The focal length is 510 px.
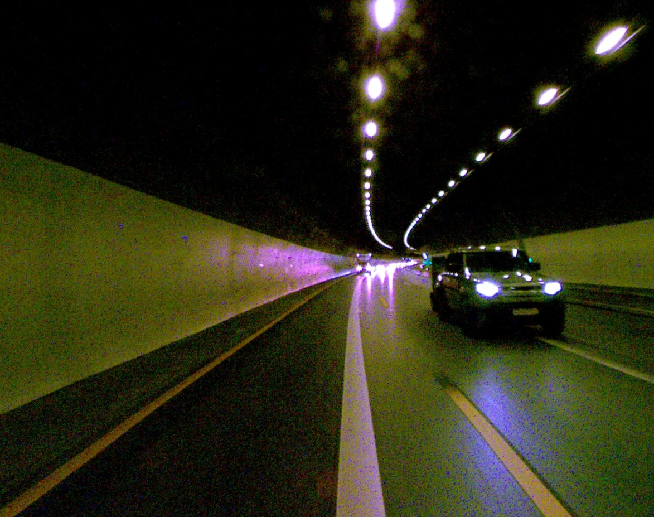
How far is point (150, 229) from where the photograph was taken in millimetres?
10229

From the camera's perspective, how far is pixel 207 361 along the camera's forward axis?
899 cm

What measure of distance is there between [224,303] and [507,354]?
9.52 metres

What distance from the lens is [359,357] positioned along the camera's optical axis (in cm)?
905

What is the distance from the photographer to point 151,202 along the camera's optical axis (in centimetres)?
996

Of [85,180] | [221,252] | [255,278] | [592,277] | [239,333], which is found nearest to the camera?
[85,180]

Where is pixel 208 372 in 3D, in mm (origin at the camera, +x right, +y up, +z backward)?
(-1887, -1848, -8240)

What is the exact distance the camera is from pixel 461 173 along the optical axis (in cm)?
3567

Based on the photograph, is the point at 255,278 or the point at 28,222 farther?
the point at 255,278

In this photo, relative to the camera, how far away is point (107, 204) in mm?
8343

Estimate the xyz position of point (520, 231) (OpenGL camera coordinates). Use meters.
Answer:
(15.07, 2.09, -38.61)

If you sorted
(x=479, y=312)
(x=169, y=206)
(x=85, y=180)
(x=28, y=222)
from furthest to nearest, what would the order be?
(x=479, y=312)
(x=169, y=206)
(x=85, y=180)
(x=28, y=222)

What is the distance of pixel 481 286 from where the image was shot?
11907mm

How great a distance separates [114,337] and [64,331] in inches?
50.6

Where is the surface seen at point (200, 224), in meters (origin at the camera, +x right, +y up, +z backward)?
(-3.20, 0.86, -13.23)

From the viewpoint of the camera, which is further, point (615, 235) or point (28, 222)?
point (615, 235)

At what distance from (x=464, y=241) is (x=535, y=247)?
26785mm

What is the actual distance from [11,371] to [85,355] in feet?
5.05

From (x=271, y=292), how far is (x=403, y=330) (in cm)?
1240

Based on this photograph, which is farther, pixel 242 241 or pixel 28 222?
pixel 242 241

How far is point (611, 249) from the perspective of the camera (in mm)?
24848

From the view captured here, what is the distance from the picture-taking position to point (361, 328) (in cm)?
1277

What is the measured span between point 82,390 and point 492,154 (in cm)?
2578
